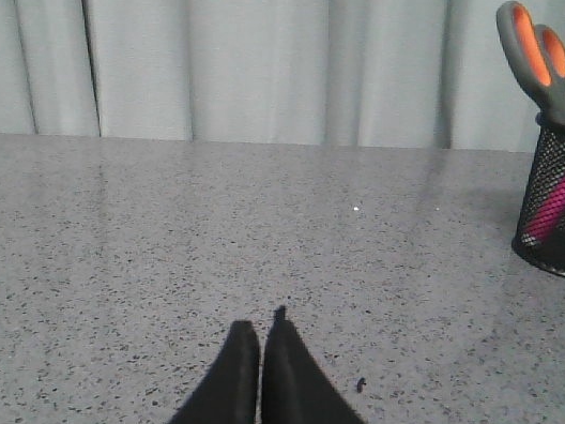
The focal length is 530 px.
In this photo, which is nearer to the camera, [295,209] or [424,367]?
[424,367]

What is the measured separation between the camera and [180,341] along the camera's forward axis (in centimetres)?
26.7

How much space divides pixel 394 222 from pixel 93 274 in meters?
0.235

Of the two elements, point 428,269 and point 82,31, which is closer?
point 428,269

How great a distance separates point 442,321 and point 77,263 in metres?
0.224

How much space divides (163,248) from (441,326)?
0.609ft

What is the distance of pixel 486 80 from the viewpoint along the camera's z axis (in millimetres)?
628

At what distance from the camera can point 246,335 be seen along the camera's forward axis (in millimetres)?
101

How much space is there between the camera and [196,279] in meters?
0.324

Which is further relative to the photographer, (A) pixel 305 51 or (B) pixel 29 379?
(A) pixel 305 51

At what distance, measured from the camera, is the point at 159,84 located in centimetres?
59.1

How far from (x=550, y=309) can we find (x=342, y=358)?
0.138m

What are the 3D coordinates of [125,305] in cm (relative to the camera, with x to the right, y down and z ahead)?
(-8.8, 5.2, 29.3)

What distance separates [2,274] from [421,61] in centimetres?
49.5

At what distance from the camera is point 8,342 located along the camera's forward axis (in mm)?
258

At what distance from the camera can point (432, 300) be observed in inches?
12.58

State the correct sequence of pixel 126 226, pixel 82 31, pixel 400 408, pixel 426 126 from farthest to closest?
pixel 426 126, pixel 82 31, pixel 126 226, pixel 400 408

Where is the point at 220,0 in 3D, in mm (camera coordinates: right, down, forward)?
(-69, -238, 592)

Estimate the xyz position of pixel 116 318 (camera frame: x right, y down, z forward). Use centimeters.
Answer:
(-8.9, 5.7, 28.2)

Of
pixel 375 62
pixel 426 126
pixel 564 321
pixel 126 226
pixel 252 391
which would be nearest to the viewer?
pixel 252 391

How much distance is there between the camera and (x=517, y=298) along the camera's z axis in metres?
0.328

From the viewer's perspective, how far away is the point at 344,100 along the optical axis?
25.29 inches

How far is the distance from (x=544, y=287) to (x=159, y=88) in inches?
17.18
